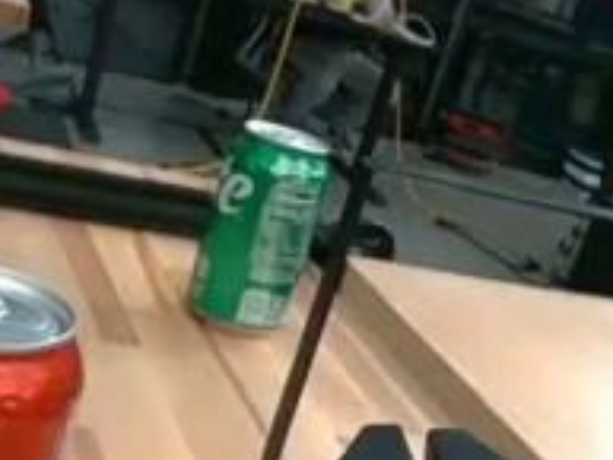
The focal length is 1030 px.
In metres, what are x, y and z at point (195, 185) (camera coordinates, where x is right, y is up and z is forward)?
(-0.095, 0.037, 0.907)

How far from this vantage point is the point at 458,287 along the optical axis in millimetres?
353

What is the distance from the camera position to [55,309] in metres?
0.30

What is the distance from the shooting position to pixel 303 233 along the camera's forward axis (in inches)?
24.86

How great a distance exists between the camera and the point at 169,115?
4.53 meters

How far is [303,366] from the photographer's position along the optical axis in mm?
349

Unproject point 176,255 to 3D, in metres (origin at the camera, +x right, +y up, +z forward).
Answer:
(-0.093, -0.019, 0.753)

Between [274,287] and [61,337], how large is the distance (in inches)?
14.18

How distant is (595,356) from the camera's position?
0.33 metres

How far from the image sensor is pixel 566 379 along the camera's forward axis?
0.977 ft

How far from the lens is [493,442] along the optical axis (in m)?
0.25

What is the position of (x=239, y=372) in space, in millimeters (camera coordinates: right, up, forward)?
(-38, -82, 594)

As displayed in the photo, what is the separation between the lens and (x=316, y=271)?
805mm
